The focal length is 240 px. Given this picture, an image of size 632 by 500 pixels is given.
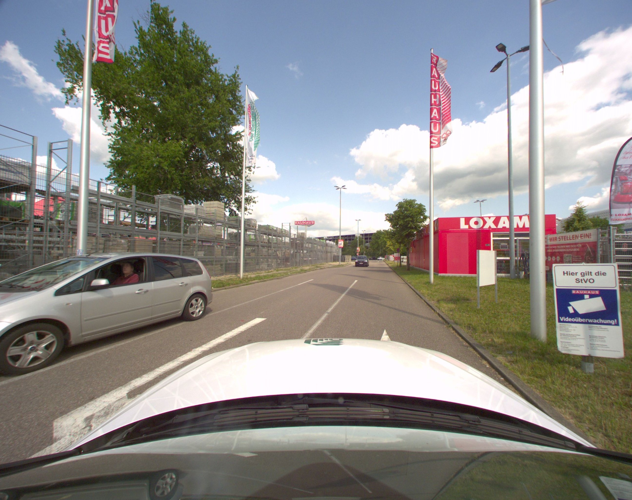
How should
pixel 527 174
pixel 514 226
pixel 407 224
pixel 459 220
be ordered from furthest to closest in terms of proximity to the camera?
pixel 407 224 > pixel 459 220 > pixel 514 226 > pixel 527 174

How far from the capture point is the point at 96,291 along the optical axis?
377cm

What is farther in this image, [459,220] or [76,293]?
[459,220]

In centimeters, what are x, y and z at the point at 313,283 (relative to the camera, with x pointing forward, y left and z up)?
(1331, 37, -193)

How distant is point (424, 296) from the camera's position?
8.52 meters

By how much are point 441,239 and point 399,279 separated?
3.56 metres

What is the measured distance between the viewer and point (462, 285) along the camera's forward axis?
410 inches

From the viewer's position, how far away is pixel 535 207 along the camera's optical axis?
154 inches

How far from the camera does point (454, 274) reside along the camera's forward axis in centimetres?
1438

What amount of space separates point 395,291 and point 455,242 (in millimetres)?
6795

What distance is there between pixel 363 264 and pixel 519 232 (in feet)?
71.5

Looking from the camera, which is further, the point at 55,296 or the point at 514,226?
the point at 514,226

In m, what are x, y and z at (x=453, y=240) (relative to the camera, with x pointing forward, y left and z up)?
(14.51, -8.15, 0.52)

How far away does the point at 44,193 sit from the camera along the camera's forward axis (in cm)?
746

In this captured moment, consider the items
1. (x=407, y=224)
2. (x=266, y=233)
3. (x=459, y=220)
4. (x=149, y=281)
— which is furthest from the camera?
(x=266, y=233)

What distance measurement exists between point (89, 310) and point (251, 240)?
57.2 feet

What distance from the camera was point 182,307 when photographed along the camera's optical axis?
17.3ft

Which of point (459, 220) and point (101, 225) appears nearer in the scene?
point (101, 225)

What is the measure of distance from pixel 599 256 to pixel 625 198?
2.06 m

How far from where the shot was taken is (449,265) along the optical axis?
1452 cm

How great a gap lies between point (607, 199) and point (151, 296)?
13969mm

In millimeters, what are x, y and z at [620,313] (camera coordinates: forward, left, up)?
(5800, -7373, -1568)

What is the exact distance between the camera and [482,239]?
1414 centimetres
